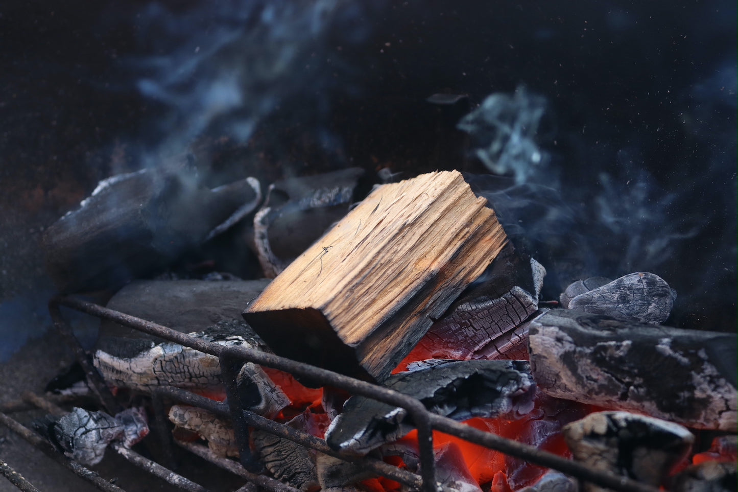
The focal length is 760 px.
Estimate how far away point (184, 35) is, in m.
0.415
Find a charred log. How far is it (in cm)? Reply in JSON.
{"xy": [437, 397], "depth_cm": 26.8}
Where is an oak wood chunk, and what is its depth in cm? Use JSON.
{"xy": [379, 276], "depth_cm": 28.6}
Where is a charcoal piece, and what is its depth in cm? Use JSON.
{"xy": [139, 226], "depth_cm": 35.3}
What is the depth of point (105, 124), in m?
0.414
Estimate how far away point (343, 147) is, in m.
0.442
